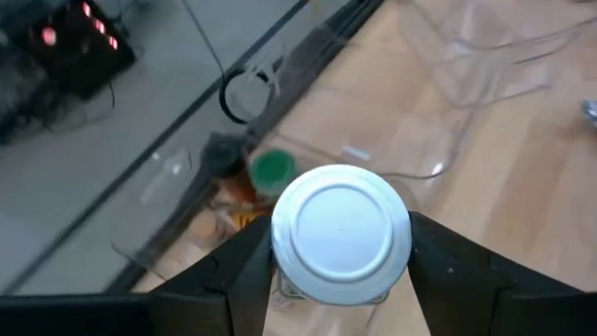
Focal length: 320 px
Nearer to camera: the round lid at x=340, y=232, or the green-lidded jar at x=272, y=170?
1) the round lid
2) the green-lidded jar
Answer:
1) the round lid
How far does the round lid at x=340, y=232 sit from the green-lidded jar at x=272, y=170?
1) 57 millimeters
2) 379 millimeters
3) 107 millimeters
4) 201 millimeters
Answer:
4) 201 millimeters
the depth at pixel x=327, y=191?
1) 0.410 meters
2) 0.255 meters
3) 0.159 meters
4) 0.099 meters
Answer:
4) 0.099 meters
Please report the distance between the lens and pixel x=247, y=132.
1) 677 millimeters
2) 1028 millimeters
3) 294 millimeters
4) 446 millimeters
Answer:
4) 446 millimeters
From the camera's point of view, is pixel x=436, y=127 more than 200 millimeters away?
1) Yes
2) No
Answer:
1) Yes
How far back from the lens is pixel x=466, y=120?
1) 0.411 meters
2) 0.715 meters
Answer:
1) 0.411 meters
